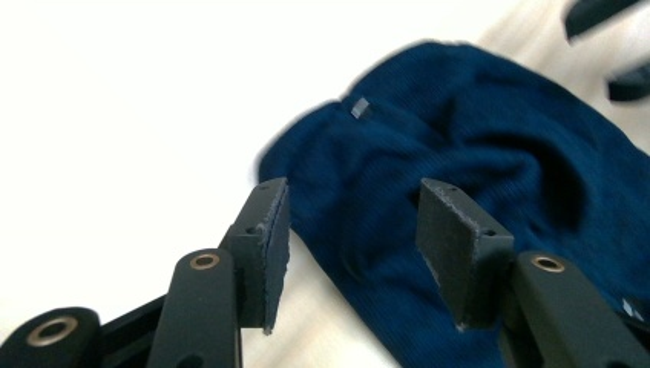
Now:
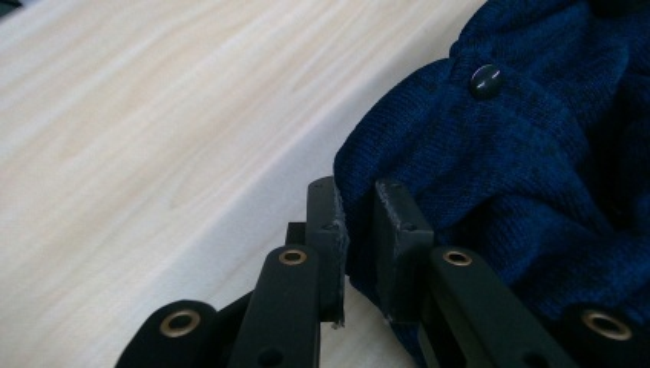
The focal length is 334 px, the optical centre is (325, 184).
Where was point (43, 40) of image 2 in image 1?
out of view
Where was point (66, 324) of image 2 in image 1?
out of view
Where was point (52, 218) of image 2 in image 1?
out of view
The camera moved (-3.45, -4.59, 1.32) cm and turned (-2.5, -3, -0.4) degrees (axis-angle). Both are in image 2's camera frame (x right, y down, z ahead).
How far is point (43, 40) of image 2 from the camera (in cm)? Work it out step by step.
Match in image 1: out of view, so can't triangulate
Estimated depth ≈ 21.7 cm
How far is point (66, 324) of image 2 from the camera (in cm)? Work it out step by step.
Match in image 1: out of view, so can't triangulate
Estimated depth ≈ 15.9 cm
